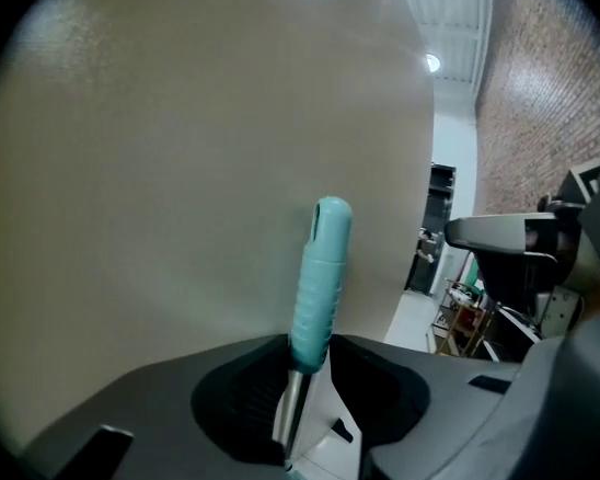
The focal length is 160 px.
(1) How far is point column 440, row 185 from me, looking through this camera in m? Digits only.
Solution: 3.11
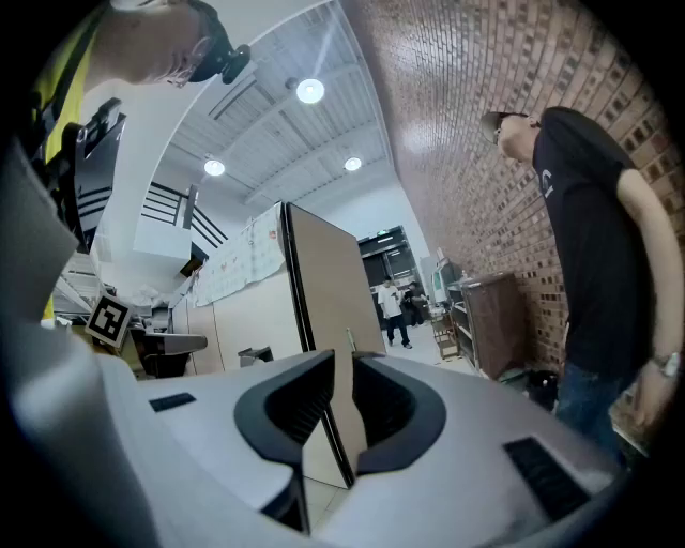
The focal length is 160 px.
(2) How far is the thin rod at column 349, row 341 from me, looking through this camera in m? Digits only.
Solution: 0.96
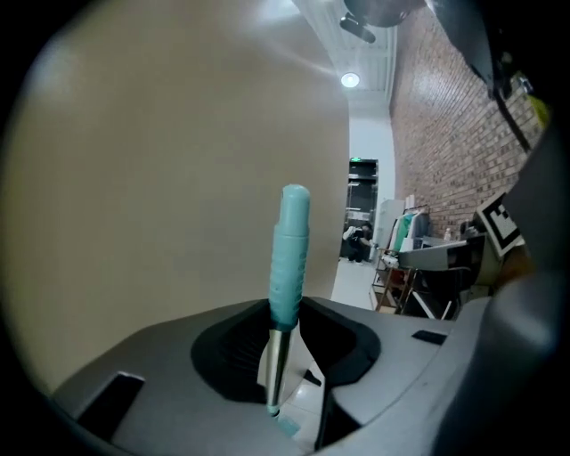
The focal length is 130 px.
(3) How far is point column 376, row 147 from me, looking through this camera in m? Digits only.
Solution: 3.34
